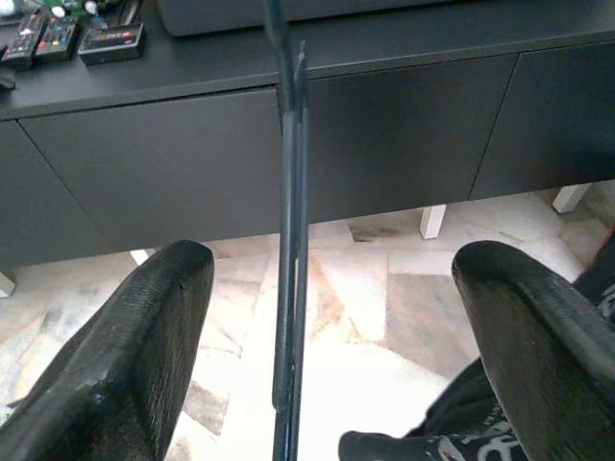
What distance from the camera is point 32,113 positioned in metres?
0.53

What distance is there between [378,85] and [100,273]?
841mm

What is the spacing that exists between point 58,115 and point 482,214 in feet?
3.23

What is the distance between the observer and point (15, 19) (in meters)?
0.68

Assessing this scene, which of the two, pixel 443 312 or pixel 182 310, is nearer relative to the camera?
pixel 182 310

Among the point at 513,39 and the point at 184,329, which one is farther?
the point at 513,39

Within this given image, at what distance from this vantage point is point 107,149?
0.58 m

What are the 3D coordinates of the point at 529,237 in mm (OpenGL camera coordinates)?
(563, -25, -1008)

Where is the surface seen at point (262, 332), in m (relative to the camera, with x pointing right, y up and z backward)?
(-0.113, -0.235, -0.874)

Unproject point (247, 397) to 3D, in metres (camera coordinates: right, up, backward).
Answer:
(-0.133, -0.342, -0.784)

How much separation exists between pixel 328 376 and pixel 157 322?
0.80 meters

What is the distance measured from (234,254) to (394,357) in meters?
0.47

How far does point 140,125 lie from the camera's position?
55.8cm

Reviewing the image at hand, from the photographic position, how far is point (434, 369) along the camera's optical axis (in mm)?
810

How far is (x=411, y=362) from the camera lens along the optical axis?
0.82 m

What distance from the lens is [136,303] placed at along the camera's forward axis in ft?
0.22

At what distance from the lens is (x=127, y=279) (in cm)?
7.5

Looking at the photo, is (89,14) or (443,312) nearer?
(89,14)

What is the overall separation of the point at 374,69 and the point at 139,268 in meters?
0.54

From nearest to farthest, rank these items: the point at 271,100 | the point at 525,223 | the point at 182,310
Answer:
the point at 182,310, the point at 271,100, the point at 525,223

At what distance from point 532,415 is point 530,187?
33.51 inches

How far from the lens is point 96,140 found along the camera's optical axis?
568 millimetres

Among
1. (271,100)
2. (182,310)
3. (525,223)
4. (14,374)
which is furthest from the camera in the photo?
(525,223)
